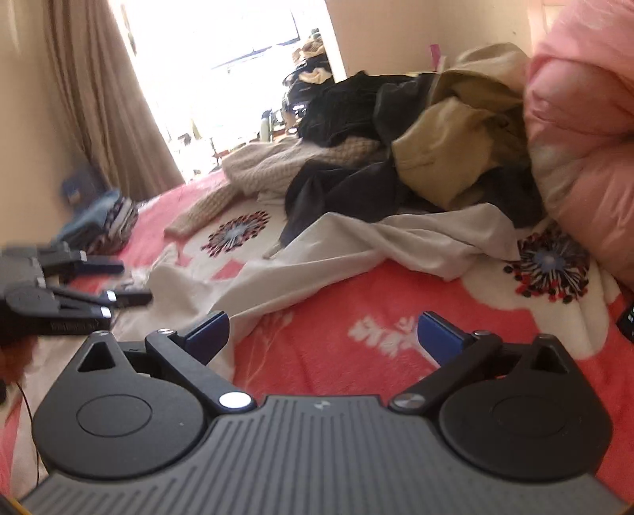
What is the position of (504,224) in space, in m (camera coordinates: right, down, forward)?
(0.181, -0.036, 0.253)

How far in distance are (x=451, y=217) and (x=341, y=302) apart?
0.491ft

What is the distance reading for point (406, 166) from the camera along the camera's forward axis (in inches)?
13.67

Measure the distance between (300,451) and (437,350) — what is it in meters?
0.080

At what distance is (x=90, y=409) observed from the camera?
45mm

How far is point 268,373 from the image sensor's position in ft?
0.818

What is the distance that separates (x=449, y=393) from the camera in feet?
0.205

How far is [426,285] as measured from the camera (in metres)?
0.287

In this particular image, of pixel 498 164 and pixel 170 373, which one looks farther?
pixel 498 164

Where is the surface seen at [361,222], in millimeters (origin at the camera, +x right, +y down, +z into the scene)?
(42, -42, 320)

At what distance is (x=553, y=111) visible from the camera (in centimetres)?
19.7

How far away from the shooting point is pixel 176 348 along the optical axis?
7.9cm

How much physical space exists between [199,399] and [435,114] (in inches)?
14.74

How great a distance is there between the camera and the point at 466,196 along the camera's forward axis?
334mm

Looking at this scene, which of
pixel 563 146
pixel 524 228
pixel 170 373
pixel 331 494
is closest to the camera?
pixel 331 494

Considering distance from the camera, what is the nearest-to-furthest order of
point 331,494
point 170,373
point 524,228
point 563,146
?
1. point 331,494
2. point 170,373
3. point 563,146
4. point 524,228

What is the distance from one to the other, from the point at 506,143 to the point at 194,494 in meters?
0.432

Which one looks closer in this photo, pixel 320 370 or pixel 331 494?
pixel 331 494

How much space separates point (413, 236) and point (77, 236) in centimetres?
76.2

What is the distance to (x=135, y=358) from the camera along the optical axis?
0.078m

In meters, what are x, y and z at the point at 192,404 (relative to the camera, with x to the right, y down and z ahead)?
(-0.028, 0.032, 0.055)

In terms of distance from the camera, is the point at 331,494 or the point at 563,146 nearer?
the point at 331,494

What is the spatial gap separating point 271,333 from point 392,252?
151mm
